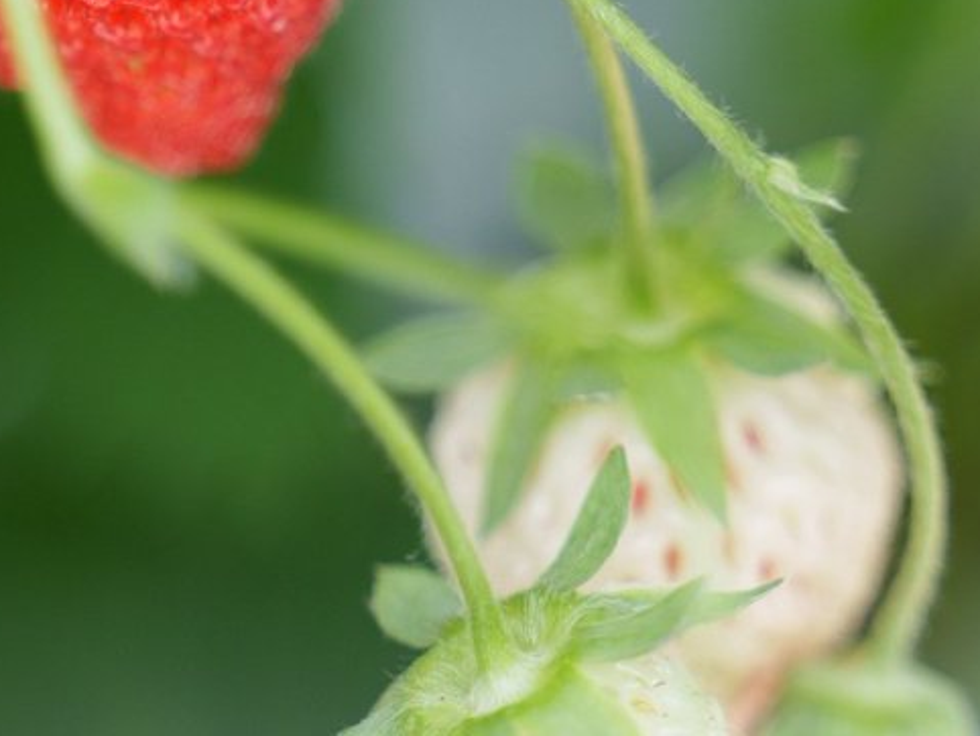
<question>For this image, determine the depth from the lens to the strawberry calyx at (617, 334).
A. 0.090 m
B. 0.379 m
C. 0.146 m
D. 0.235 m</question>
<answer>D. 0.235 m</answer>
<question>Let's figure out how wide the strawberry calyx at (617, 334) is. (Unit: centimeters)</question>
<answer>3.0 cm</answer>
